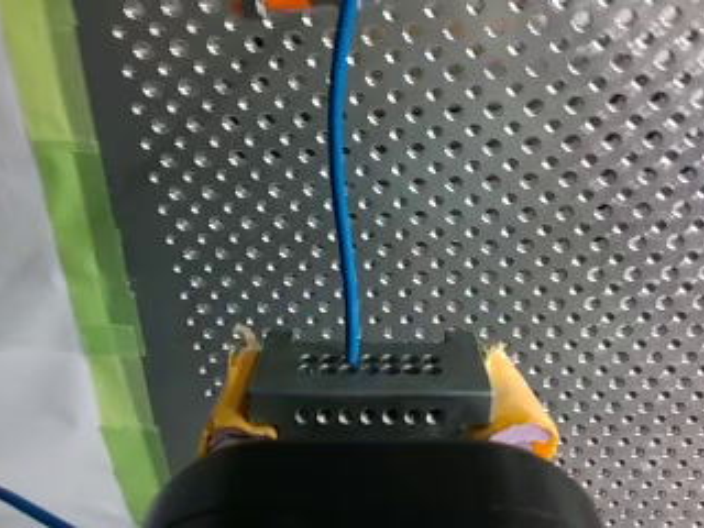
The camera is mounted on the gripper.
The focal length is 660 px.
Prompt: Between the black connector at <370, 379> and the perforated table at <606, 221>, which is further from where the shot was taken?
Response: The farther one is the perforated table.

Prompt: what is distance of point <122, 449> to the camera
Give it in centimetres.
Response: It's 49.8 centimetres away.

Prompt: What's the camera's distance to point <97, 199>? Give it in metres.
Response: It's roughly 0.396 metres from the lens.

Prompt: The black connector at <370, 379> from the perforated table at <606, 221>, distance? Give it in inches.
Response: The distance is about 11.5 inches.

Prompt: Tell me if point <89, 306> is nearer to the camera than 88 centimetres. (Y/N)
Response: Y.

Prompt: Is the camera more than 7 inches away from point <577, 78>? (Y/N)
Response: Y.

